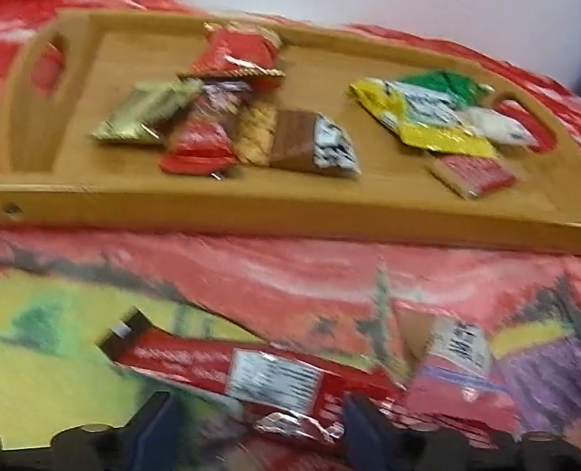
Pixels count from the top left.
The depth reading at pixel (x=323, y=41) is 0.43 m.
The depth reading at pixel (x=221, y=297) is 0.21 m.
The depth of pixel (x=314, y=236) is 0.25 m.
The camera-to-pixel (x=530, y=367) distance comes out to 0.22 m.
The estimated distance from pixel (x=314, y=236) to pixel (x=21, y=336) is 0.14 m.
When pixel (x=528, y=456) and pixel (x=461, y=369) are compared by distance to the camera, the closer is pixel (x=528, y=456).
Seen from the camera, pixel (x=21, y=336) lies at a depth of 0.18 m.
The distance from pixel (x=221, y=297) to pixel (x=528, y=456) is 0.15 m.
